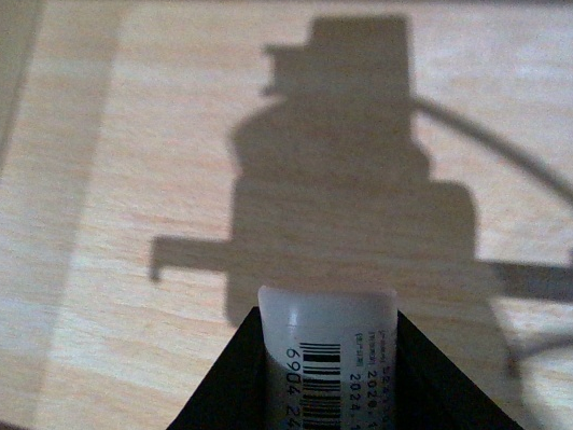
- direct distance the spot at pixel 439,81–the medicine bottle at 327,397: 159mm
- the medicine bottle at 327,397 camera distance: 77mm
- the spot at pixel 247,91 or the spot at pixel 396,260 farther away: the spot at pixel 247,91
- viewer distance to the spot at pixel 439,81: 191mm
- the spot at pixel 568,304 observed depth: 164mm
- depth reading for the spot at pixel 94,383: 198mm
- 3D distance between the spot at pixel 396,260 and the spot at pixel 94,383: 151mm
- the spot at pixel 485,198 depth value: 178mm
